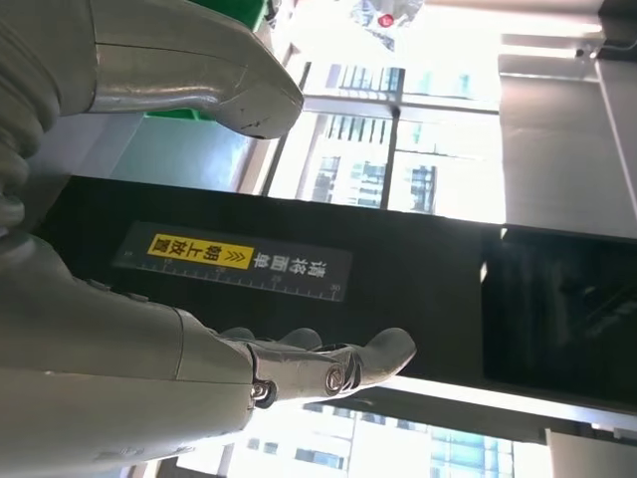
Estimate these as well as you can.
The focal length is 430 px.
Q1. For this image, determine the depth of the spot at pixel (472, 265). Round it.
A1. Looks like 31 cm.

Q2. How far is the spot at pixel (336, 300) from where the picture was taken? Round it.
A2. 30 cm from the camera.

Q3. Estimate the distance from the camera to the spot at pixel (534, 254). Round it.
A3. 32 cm from the camera.

Q4. Please report how much more distance separates the camera from the spot at pixel (345, 258) than from the spot at pixel (510, 361). Round it.
A4. The spot at pixel (345, 258) is farther by 4 cm.

Q5. Tell me the distance from the viewpoint to the spot at pixel (227, 318). Round it.
A5. 30 cm, roughly.

